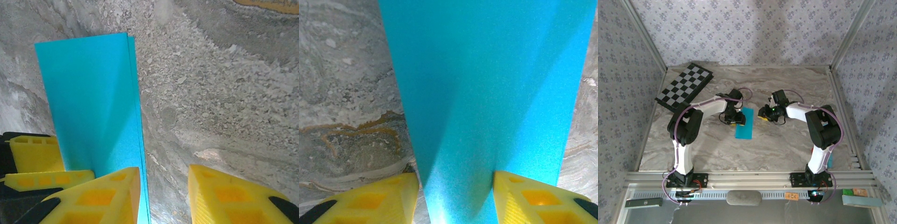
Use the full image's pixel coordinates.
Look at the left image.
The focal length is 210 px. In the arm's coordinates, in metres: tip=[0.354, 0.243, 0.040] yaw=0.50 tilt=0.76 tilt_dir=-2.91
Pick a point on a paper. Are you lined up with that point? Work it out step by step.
Paper: at (88, 92)
Going straight down, the gripper lands at: (193, 155)
Error right in the picture: about -0.086 m
Error up in the picture: about 0.024 m
Picture right, in the arm's axes = (cos(yaw), sin(yaw)) = (cos(0.50), sin(0.50)) = (0.878, 0.479)
Picture up, in the arm's axes = (-sin(yaw), cos(yaw)) = (-0.479, 0.878)
Move = error right * picture right + error up * picture up = -0.086 * (0.878, 0.479) + 0.024 * (-0.479, 0.878) = (-0.087, -0.020) m
New position = tip + move = (0.354, 0.243) + (-0.087, -0.020) = (0.267, 0.223) m
Length of the move = sqrt((-0.087)^2 + (-0.020)^2) = 0.089 m
Lined up (within 0.02 m)? 0.089 >= 0.02, so no
